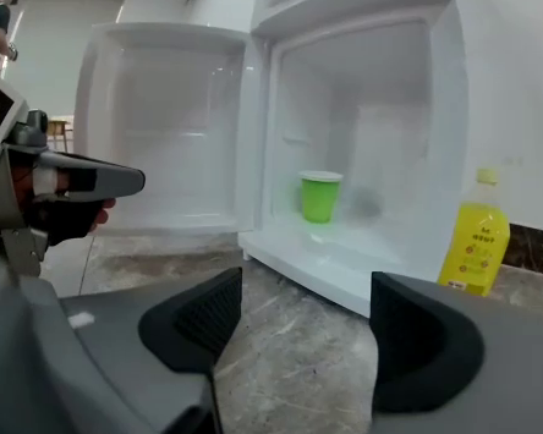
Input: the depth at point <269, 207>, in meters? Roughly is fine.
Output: That's 0.33 meters.
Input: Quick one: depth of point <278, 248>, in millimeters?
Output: Roughly 282 millimeters from the viewpoint.
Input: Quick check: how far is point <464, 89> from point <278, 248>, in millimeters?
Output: Close to 305 millimeters.
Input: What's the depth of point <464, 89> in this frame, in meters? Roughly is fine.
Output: The camera is 0.09 meters from point <464, 89>.
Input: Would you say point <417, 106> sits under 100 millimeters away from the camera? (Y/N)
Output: N
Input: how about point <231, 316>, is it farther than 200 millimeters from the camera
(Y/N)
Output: N
